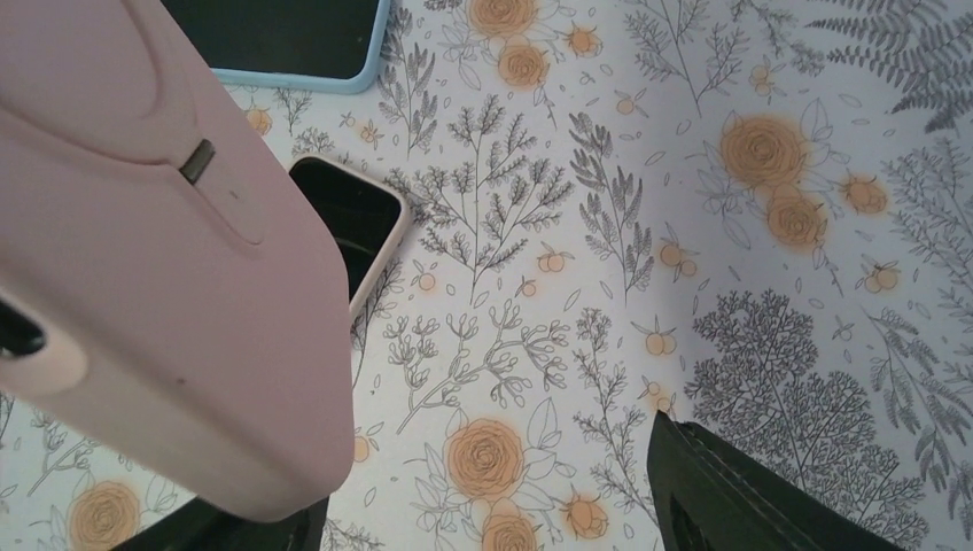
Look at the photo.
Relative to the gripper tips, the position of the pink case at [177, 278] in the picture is higher.
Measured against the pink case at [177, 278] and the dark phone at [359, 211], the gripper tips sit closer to the pink case.
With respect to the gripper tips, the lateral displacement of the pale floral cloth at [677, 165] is 10 cm to the right.
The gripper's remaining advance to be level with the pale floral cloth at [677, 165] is 20 cm.
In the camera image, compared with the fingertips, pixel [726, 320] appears higher.
